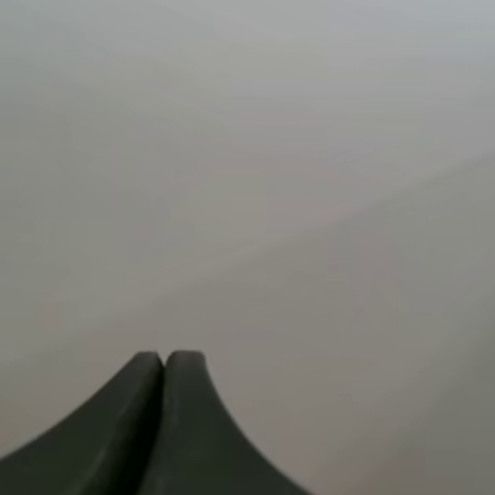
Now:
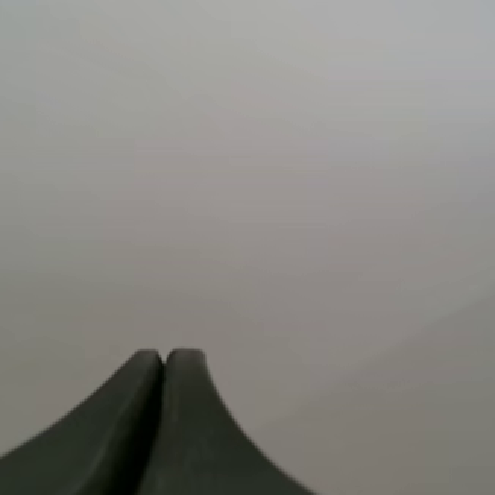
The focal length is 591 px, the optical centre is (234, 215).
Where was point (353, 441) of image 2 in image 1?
[235, 318]
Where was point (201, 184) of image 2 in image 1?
[105, 59]
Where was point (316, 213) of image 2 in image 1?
[224, 104]
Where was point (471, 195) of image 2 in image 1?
[381, 104]
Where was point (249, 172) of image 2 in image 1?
[159, 52]
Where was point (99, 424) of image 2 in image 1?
on the gripper
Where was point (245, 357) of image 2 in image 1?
[139, 237]
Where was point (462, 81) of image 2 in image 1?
out of view
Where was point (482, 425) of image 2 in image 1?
[352, 314]
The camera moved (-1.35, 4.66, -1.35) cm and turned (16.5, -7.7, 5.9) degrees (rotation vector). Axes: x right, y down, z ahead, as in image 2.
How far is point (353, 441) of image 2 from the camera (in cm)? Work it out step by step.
Same point in image 1: (235, 318)
Lens distortion: small
With the camera's turn undone = (235, 318) rotated by (-16.5, 7.7, -5.9) degrees = (341, 505)
Shift in y = 505 − 441 = 64 px
Pixels from centre = 505 − 215 = 290 px
Depth = (focal length × move down − pixels from centre × move ahead) ÷ shift = (591 × 4.66 − 290 × (-1.35)) ÷ 64 = (2754.06 − (-391.5)) ÷ 64 = 3145.56 ÷ 64 = 49.1 cm
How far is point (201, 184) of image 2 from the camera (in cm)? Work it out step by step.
Same point in image 1: (105, 59)
Lens distortion: small
With the camera's turn undone = (105, 59) rotated by (-16.5, 7.7, -5.9) degrees = (183, 243)
Shift in y = 243 − 184 = 59 px
Pixels from centre = 243 − 215 = 28 px
Depth = (focal length × move down − pixels from centre × move ahead) ÷ shift = (591 × 4.66 − 28 × (-1.35)) ÷ 59 = (2754.06 − (-37.8)) ÷ 59 = 2791.86 ÷ 59 = 47.3 cm
